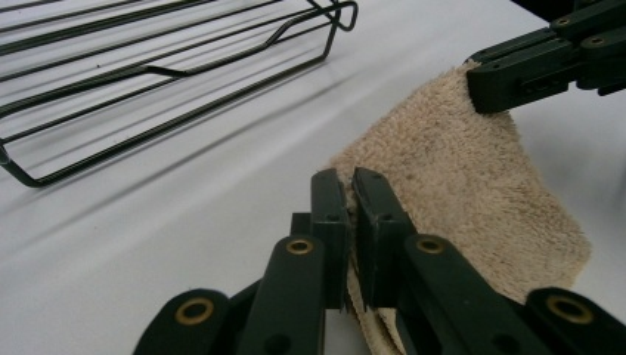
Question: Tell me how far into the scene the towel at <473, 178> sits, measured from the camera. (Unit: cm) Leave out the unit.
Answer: 15.2

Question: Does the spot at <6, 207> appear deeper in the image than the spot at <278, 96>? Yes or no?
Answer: No.

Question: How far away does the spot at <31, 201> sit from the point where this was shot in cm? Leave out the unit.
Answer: 14.9

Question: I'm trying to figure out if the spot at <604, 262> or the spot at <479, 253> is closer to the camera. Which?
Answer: spot at <479, 253>

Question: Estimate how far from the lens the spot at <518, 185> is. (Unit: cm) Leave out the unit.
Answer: 15.9

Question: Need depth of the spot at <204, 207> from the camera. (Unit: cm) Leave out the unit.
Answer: 16.3

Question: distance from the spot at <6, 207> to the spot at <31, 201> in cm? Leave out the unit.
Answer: 0.9

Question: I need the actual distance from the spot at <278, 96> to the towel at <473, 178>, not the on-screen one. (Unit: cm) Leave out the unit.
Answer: 13.1

